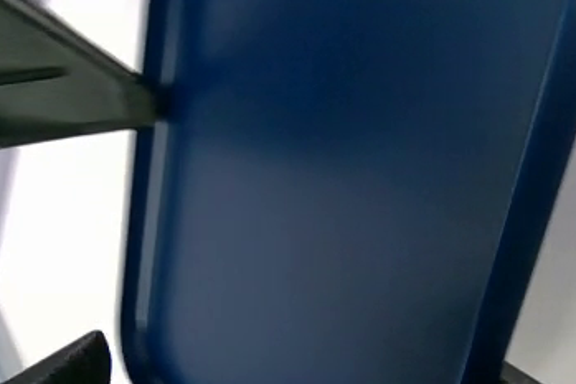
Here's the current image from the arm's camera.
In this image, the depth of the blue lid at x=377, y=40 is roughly one hundred fifty-two millimetres.
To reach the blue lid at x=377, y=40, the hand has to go right.
